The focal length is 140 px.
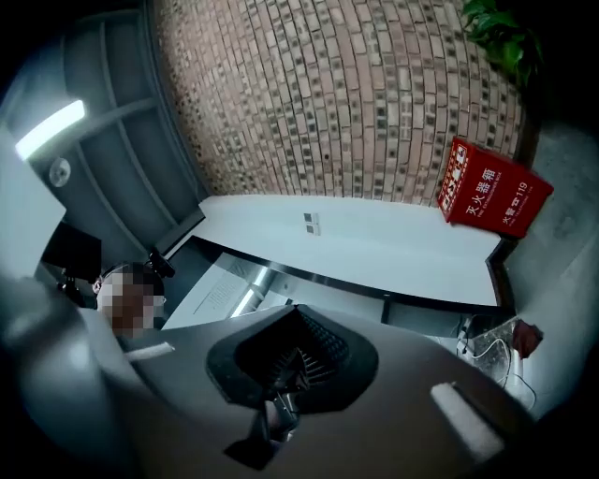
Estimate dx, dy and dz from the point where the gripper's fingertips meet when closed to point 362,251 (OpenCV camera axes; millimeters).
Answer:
(391, 41, 693)

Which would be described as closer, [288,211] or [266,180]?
[288,211]

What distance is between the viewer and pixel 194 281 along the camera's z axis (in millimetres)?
1449

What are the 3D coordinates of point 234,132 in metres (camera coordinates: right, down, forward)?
(-0.492, -0.793, 0.885)

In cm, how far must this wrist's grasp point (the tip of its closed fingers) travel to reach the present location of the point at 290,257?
77.5

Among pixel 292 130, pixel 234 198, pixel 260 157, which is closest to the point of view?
pixel 292 130

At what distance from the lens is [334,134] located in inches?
26.14

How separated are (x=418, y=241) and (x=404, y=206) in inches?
8.84

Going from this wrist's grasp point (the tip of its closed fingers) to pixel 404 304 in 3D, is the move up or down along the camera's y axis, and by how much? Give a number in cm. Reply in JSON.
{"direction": "down", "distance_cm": 25.6}

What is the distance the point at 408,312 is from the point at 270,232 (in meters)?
1.018

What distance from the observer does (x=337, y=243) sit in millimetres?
886

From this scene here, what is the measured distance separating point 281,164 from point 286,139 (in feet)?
0.589

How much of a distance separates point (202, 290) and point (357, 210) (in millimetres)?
1998

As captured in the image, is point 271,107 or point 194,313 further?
point 194,313

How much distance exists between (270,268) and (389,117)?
103.6 centimetres

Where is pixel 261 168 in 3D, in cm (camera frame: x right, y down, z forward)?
(-29.1, -52.6, 103.1)

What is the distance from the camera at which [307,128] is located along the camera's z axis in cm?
69.8

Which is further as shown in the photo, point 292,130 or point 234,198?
point 234,198

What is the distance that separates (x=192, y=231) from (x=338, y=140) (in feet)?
5.737

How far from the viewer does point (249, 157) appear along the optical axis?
99.8 cm

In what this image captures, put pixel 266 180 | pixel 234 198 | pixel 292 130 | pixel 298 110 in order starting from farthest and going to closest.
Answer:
pixel 234 198, pixel 266 180, pixel 292 130, pixel 298 110

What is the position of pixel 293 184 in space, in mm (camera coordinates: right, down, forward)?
(-39, -378, 1012)

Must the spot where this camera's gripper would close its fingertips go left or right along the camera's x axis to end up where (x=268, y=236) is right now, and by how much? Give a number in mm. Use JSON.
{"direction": "left", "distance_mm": 228}

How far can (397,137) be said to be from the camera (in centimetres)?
53.0

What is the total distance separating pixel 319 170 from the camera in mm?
853

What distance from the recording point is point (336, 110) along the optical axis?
0.573 meters

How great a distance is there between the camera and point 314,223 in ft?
2.979
